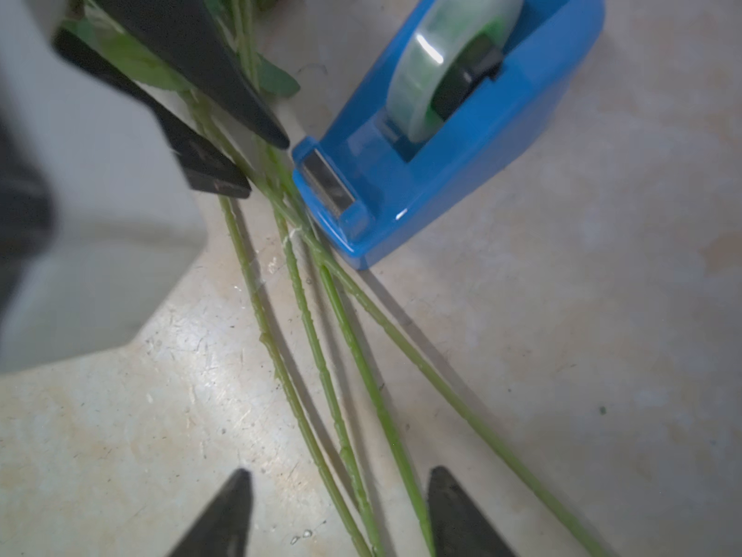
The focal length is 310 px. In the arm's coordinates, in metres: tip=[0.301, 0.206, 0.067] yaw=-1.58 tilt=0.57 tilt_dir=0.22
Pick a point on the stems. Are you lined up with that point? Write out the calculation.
Stems: at (320, 367)
Spot straight below the gripper: (361, 413)
Gap right in the image ≈ -0.019 m
Gap up in the image ≈ 0.020 m
Image right, in the arm's axes = (cos(yaw), sin(yaw)) = (cos(-1.58), sin(-1.58)) = (-0.009, -1.000)
Image up, in the arm's axes = (-sin(yaw), cos(yaw)) = (1.000, -0.009)
Move = gap right × image right + gap up × image up = -0.019 × (-0.009, -1.000) + 0.020 × (1.000, -0.009) = (0.020, 0.019) m
New position = tip + move = (0.301, 0.206) + (0.020, 0.019) = (0.321, 0.225) m
Distance to move = √(0.020² + 0.019²) = 0.028 m
Lined up (within 0.02 m)? 0.028 ≥ 0.02, so no
